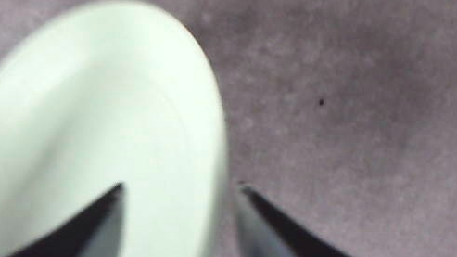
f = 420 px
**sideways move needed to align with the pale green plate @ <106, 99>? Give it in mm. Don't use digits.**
left: forty-four millimetres

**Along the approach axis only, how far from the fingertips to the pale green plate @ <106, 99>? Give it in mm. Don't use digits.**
one hundred two millimetres

